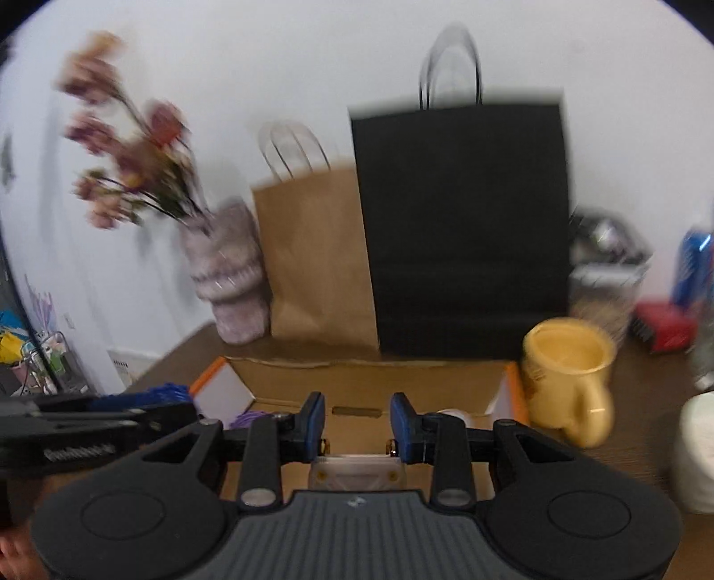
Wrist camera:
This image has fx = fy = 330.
The distance between the lens and the yellow mug located at x=569, y=379 is 256 millimeters.
In this image, the depth of the point at x=606, y=190 is roughly 351 millimeters.
The z-distance from the camera to the point at x=408, y=240 is 388 millimeters.
Of the pair the point at x=473, y=246 and the point at x=234, y=320, the one farther out is the point at x=234, y=320.
The distance from the camera to the point at x=533, y=358 is 289 millimeters.
From the viewpoint of this photo, the point at x=252, y=482 is 61 millimeters away.
The camera sees the point at x=452, y=53 at a depth of 331 millimeters.
